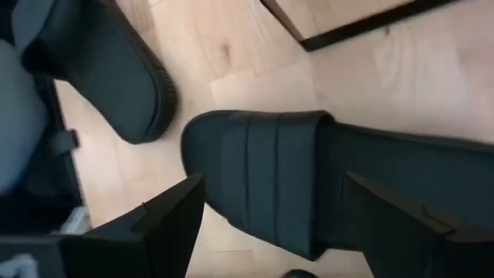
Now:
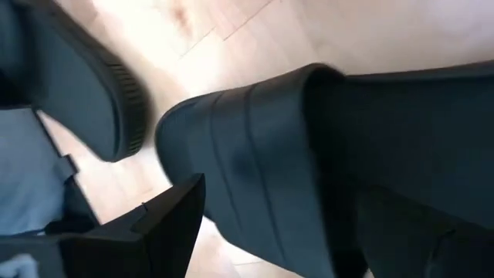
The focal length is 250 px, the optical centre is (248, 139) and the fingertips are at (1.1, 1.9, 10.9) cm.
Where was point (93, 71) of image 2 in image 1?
[144, 69]
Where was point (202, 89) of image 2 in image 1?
[228, 105]
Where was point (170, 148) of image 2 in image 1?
[195, 144]
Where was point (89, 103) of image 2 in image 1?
[129, 92]
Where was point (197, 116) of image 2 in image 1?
[235, 123]
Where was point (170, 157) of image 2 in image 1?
[192, 151]
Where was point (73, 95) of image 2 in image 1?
[114, 82]
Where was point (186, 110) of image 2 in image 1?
[220, 118]
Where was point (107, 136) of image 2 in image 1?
[139, 121]
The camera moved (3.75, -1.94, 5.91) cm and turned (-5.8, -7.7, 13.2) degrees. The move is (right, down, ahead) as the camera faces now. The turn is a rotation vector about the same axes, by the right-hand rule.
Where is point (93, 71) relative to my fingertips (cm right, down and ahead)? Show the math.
In image 1: (144, 69)
Lens distortion: small
Without the rotation = (144, 69) rotated by (5.8, 7.7, -13.2) degrees = (163, 67)
Shift in x = 163 - 93 = 70 px
Pixels from centre = 163 - 248 = -85 px
Depth = (focal length * move right - pixels from centre * move ahead) / shift = (250 * 3.75 - (-85) * 5.91) / 70 = (937.5 - (-502.35)) / 70 = 1439.85 / 70 = 20.6 cm
Right of the camera: about -13.0 cm
Down from the camera: about -5.7 cm
Offset = (right, down, depth) - fingertips = (-13.0, -5.7, 20.6) - (1.1, 1.9, 10.9) = (-14.1, -7.6, 9.7) cm
Between the fingers? no
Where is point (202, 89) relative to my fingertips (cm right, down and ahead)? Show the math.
In image 1: (228, 105)
Lens distortion: small
Without the rotation = (228, 105) rotated by (5.8, 7.7, -13.2) degrees = (251, 81)
Shift in x = 251 - 202 = 49 px
Pixels from centre = 251 - 248 = 3 px
Depth = (focal length * move right - pixels from centre * move ahead) / shift = (250 * 3.75 - 3 * 5.91) / 49 = (937.5 - 17.73) / 49 = 919.77 / 49 = 18.8 cm
Right of the camera = (x - centre x) * depth / focal length = (202 - 248) * 18.8 / 250 = -3.5 cm
Down from the camera = (y - centre y) * depth / focal length = (89 - 139) * 18.8 / 250 = -3.8 cm
Offset = (right, down, depth) - fingertips = (-3.5, -3.8, 18.8) - (1.1, 1.9, 10.9) = (-4.6, -5.7, 7.9) cm
Between the fingers? no
